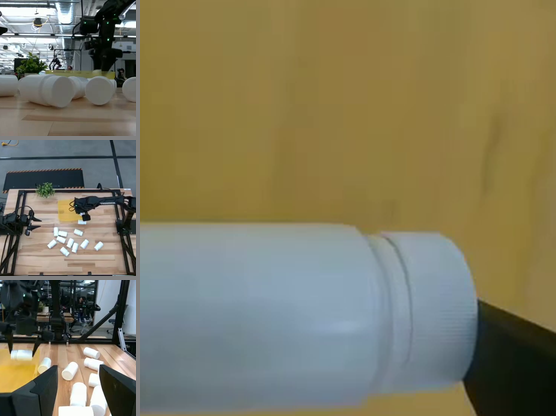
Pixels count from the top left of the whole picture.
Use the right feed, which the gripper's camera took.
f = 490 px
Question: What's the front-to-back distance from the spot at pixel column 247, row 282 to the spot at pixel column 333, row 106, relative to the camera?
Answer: 0.075 metres

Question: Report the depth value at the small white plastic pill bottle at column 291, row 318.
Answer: 0.087 metres

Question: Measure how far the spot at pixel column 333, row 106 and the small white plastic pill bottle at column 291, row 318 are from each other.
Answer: 0.092 metres

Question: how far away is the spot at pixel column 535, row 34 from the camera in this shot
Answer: 0.187 metres

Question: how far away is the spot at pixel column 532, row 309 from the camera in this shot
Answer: 0.210 metres

